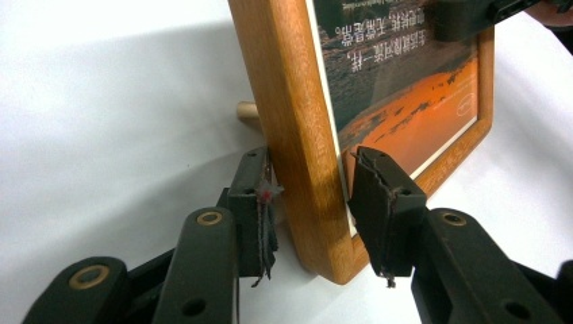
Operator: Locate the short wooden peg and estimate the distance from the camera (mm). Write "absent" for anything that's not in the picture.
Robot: (246, 108), 139 mm
